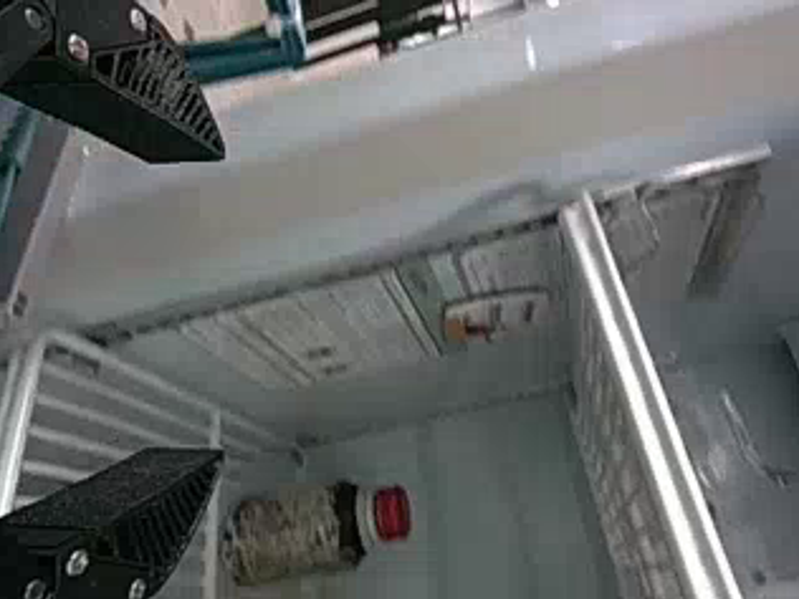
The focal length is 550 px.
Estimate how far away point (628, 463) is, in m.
0.305
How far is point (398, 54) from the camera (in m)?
0.231
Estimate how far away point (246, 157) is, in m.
0.236
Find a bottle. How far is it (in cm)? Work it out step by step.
Position in the image: (307, 532)
Opposite edges: (221, 548), (407, 513)
Apparent size = √((407 - 221)² + (548 - 513)²) = 189 px
Physical size ≈ 13.2 cm
Distance from the camera = focal length · physical size / apparent size = 550 · 13.2 / 189 = 38.4 cm
